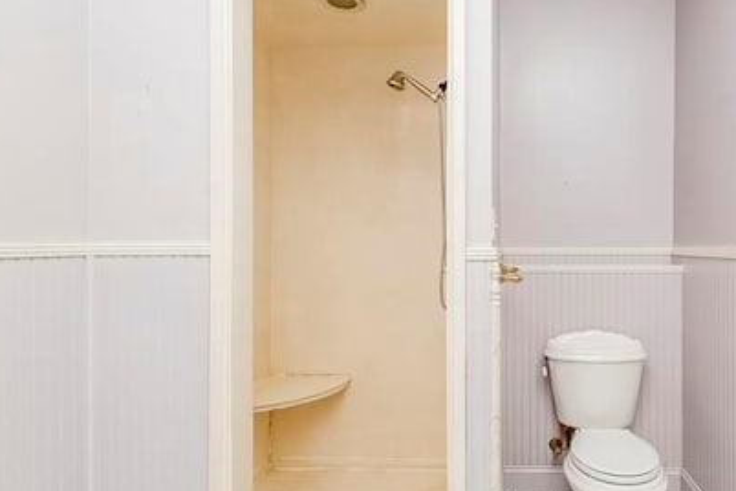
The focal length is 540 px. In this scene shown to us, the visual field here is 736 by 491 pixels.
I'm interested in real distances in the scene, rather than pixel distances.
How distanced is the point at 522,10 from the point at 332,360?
185cm

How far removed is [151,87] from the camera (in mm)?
1647

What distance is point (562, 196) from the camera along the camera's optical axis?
89.3 inches

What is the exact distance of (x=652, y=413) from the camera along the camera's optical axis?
2.16 meters

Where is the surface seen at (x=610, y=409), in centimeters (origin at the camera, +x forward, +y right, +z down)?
(200, 95, 64)

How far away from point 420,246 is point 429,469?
108 cm

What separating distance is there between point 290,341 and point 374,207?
79cm

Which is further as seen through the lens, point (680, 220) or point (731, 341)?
point (680, 220)

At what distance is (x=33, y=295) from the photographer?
1.52 m

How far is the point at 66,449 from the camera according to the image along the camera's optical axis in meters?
1.61

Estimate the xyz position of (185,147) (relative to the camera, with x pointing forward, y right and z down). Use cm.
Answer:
(164, -50, -28)

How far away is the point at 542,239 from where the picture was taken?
2283 mm

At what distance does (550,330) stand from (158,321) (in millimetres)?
1504

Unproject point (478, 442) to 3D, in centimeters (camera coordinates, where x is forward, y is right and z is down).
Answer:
(149, 32, 55)

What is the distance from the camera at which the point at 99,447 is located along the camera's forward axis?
1.68 metres

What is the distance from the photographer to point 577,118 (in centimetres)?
225

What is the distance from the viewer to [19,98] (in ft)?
4.80

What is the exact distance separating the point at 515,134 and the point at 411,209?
64cm

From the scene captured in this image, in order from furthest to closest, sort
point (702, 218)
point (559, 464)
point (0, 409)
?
point (559, 464) > point (702, 218) > point (0, 409)

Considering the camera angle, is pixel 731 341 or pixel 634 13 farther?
pixel 634 13

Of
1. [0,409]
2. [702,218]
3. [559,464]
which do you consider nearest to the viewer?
[0,409]

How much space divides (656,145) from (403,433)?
1777mm
